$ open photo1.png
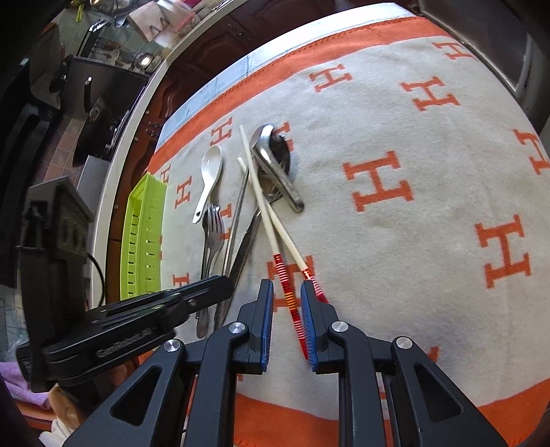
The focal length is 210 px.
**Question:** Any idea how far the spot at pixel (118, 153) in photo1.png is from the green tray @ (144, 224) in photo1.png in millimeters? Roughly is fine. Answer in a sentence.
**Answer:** The Euclidean distance from the spot at pixel (118, 153) in photo1.png to the green tray @ (144, 224) in photo1.png measures 368 millimeters.

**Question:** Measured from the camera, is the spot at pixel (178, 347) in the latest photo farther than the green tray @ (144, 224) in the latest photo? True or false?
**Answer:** false

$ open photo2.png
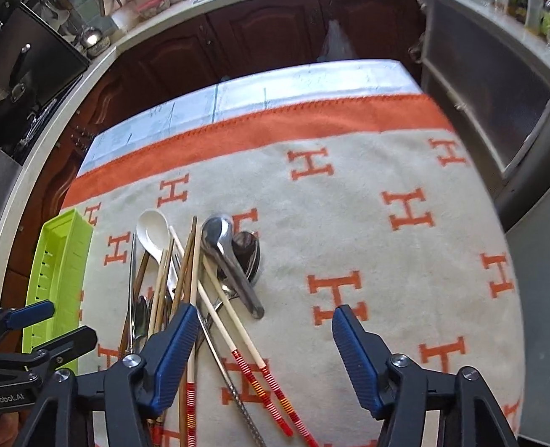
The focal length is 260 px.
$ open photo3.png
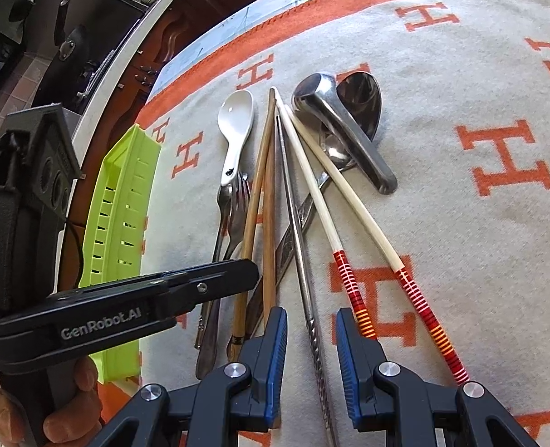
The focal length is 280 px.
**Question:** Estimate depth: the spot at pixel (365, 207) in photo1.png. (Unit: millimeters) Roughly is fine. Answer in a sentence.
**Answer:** The spot at pixel (365, 207) in photo1.png appears at a camera distance of 151 millimeters.

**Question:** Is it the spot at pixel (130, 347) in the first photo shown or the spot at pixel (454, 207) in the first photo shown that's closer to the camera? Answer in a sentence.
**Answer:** Of the spot at pixel (130, 347) in the first photo shown and the spot at pixel (454, 207) in the first photo shown, the one in front from the camera's view is the spot at pixel (130, 347) in the first photo shown.

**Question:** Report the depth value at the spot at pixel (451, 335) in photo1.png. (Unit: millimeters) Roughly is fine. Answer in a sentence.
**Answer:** Along the camera's viewing axis, the spot at pixel (451, 335) in photo1.png is 98 millimeters out.

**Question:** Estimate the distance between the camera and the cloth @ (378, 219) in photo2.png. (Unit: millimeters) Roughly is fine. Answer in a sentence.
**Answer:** The picture puts the cloth @ (378, 219) in photo2.png at a depth of 234 millimeters.

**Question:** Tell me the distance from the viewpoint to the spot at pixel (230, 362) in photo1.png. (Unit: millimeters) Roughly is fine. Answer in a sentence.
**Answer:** The spot at pixel (230, 362) in photo1.png is at a depth of 61 millimeters.

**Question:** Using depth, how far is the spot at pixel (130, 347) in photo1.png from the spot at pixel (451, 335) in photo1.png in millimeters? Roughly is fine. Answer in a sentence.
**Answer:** In the real scene, the spot at pixel (130, 347) in photo1.png and the spot at pixel (451, 335) in photo1.png are separated by 188 millimeters, point to point.

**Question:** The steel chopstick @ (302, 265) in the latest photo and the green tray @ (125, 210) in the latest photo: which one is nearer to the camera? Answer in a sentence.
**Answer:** Out of the steel chopstick @ (302, 265) in the latest photo and the green tray @ (125, 210) in the latest photo, closest to the camera is the steel chopstick.

